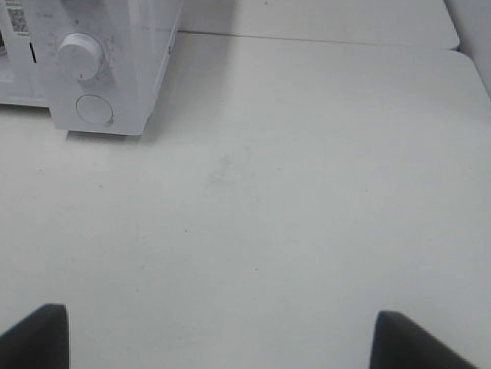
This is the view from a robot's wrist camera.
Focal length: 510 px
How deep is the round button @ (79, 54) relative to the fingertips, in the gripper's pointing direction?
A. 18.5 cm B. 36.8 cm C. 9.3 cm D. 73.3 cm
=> B
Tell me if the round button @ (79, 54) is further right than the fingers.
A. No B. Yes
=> A
